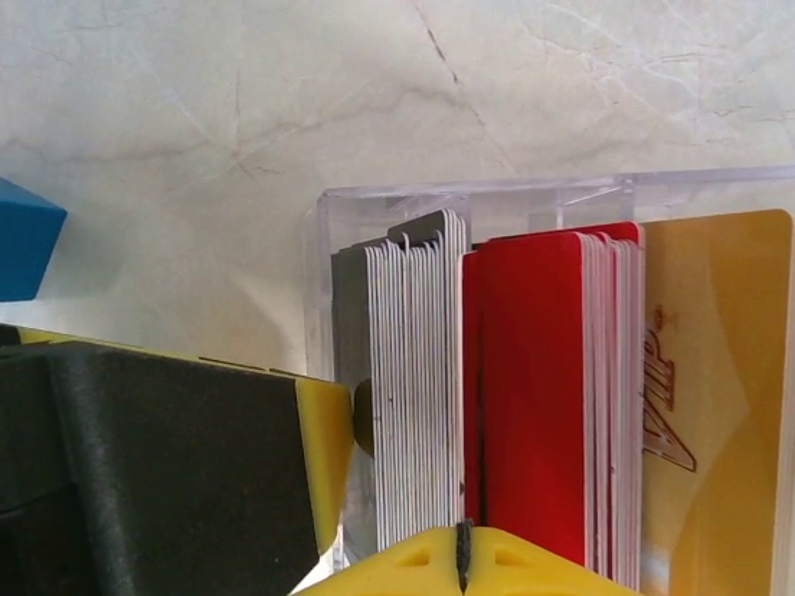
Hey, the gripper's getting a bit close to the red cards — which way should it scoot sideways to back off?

Left

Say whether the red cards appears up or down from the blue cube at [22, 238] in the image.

Down

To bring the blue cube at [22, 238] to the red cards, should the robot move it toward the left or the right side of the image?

Right

